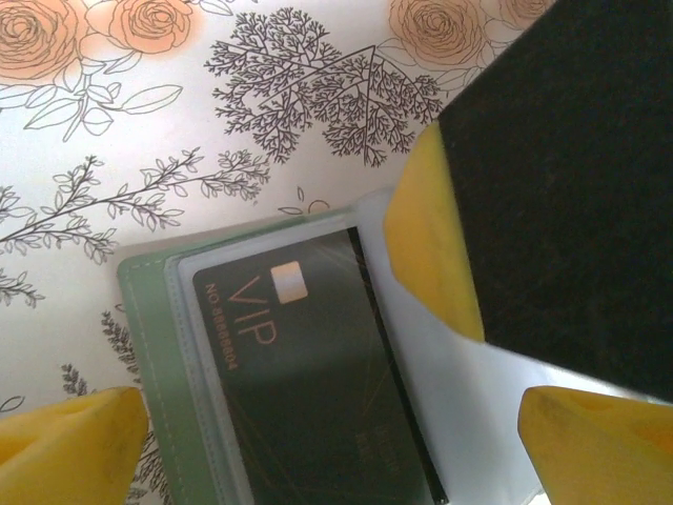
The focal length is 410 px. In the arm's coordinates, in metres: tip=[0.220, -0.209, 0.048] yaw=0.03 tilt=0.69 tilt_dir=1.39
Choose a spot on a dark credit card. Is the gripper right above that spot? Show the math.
Dark credit card: at (328, 436)
Spot straight below the gripper: (333, 391)
Offset right in the image ≈ -0.001 m
Offset up in the image ≈ -0.013 m
Image right, in the arm's axes = (cos(yaw), sin(yaw)) = (cos(0.03), sin(0.03)) = (1.000, 0.030)
Image up, in the arm's axes = (-sin(yaw), cos(yaw)) = (-0.030, 1.000)
Move = offset right · image right + offset up · image up = -0.001 · (1.000, 0.030) + (-0.013) · (-0.030, 1.000) = (-0.001, -0.013) m
New position = tip + move = (0.220, -0.209) + (-0.001, -0.013) = (0.219, -0.222) m
Distance to move = √((-0.001)² + (-0.013)²) = 0.013 m
Lined up (within 0.02 m)? 0.013 < 0.02, so yes
